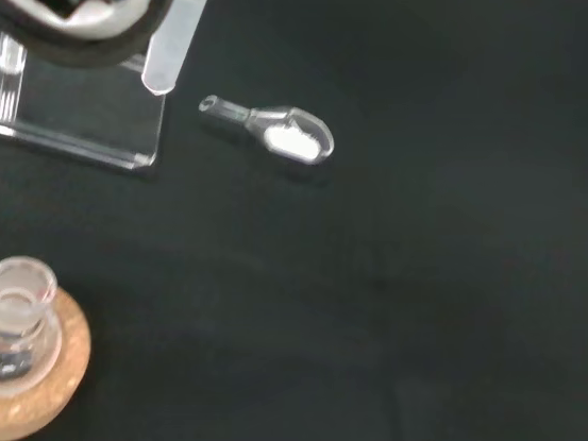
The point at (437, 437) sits 42.7cm from the camera.
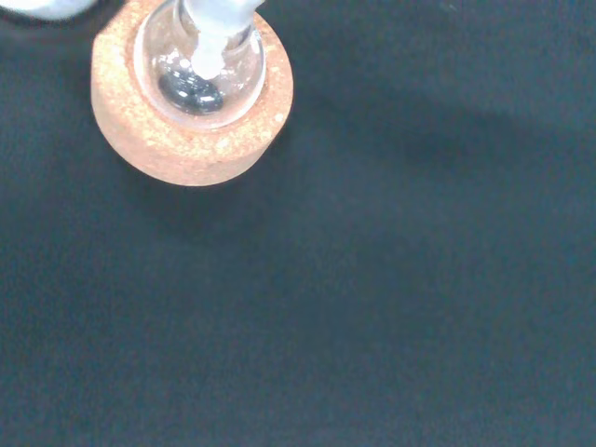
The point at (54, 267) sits 21.4cm from the camera.
